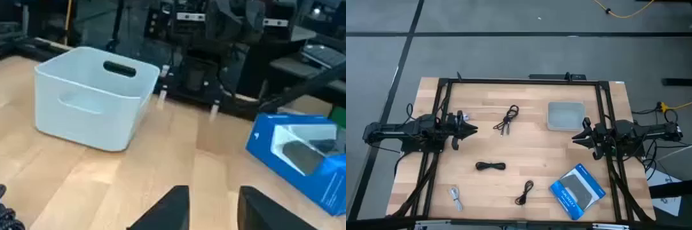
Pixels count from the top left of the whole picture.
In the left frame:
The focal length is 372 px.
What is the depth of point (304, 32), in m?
1.40
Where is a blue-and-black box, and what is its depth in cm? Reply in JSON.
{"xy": [331, 164], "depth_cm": 49.0}
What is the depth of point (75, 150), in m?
0.47
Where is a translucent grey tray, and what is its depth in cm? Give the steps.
Location: (96, 98)
Edges: (35, 81), (143, 111)
Apparent size = sqrt((143 - 35)**2 + (111 - 81)**2) = 112 px
Real size ~ 13.6 cm
Depth = focal length * real size / apparent size = 372 * 13.6 / 112 = 45.2 cm
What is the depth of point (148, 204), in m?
0.40
